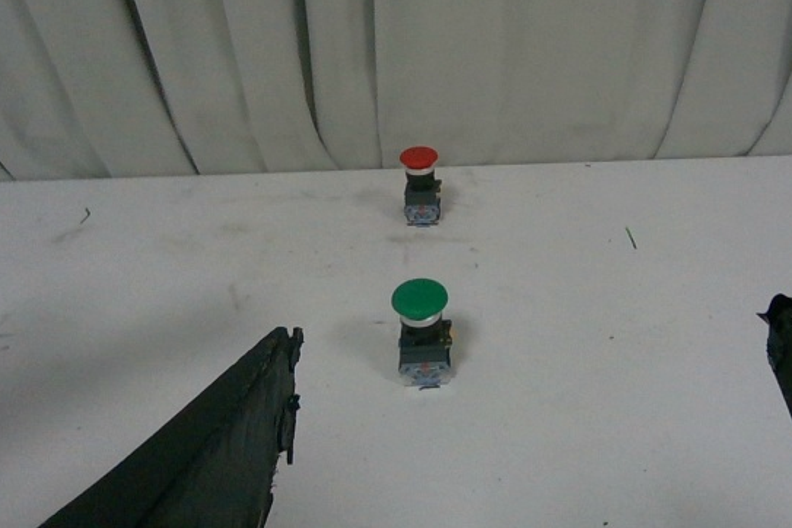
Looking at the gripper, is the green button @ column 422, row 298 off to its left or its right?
left
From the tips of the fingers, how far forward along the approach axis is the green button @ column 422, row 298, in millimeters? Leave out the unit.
231
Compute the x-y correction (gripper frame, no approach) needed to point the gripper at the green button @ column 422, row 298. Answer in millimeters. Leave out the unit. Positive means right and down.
(-37, 185)
